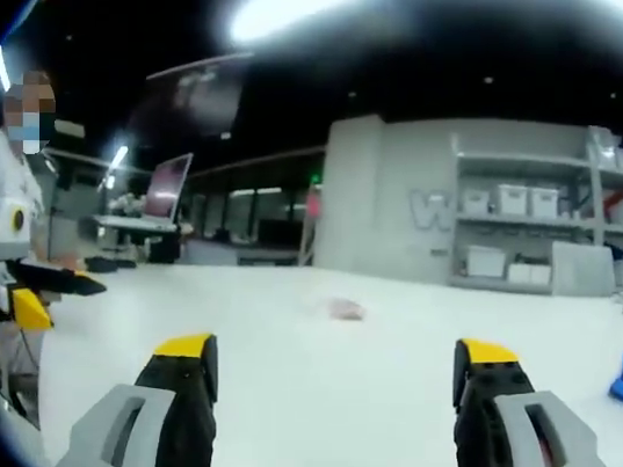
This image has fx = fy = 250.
Given the spot at 216,258 and the spot at 149,268, return the one closer to the camera. Format: JSON -> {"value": "spot at 149,268"}
Given the spot at 347,146 and the spot at 281,355, return the one closer to the camera. Format: JSON -> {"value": "spot at 281,355"}
Given the spot at 277,366 and the spot at 390,269, return the one closer to the camera. Format: JSON -> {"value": "spot at 277,366"}
